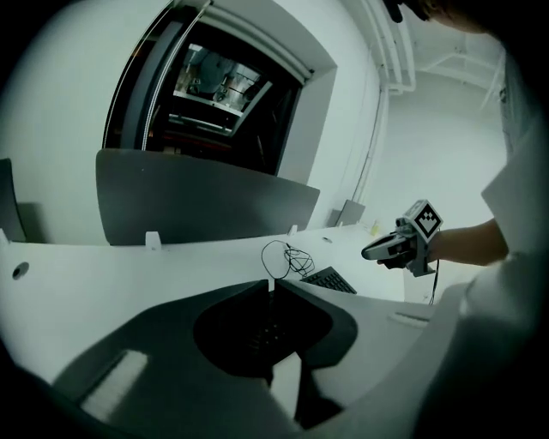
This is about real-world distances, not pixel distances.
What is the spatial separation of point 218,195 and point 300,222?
1.441 ft

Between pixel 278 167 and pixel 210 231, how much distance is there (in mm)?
615

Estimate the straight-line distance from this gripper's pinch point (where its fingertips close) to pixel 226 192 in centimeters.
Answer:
30.9

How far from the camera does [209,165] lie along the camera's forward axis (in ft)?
0.967

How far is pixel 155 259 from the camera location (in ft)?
0.851

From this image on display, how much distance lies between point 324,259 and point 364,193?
4.695ft

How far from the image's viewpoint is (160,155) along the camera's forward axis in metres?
0.217

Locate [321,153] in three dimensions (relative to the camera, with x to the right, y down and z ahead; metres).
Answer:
(0.273, -0.357, 0.654)

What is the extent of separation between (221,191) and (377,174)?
1.973m

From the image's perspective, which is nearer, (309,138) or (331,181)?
(309,138)

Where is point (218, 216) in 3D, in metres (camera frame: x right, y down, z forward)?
(-0.164, -0.001, 0.376)

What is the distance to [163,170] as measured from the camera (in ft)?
0.769

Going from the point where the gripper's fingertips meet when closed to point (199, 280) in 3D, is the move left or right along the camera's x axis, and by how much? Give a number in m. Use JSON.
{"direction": "left", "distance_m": 0.178}

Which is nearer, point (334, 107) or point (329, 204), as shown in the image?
point (334, 107)

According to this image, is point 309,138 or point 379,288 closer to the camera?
point 379,288

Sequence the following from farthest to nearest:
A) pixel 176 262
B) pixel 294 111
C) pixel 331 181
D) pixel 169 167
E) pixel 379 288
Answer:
pixel 331 181 → pixel 294 111 → pixel 379 288 → pixel 176 262 → pixel 169 167

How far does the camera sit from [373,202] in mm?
1497

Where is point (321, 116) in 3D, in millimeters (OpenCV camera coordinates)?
(269, -554, 581)

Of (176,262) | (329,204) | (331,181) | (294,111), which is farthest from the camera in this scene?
(329,204)

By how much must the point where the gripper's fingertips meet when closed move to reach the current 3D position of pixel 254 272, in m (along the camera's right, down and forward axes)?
(-0.058, 0.102, 0.235)

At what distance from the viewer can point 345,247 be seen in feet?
2.280

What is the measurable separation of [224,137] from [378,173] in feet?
6.572

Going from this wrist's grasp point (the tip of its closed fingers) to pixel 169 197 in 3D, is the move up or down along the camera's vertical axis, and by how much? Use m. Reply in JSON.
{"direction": "up", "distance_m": 0.101}

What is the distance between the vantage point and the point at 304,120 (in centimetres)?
66.1

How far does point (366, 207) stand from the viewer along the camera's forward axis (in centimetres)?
156.9

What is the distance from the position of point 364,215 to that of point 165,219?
6.716 ft

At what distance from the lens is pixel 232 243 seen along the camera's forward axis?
1.440 ft
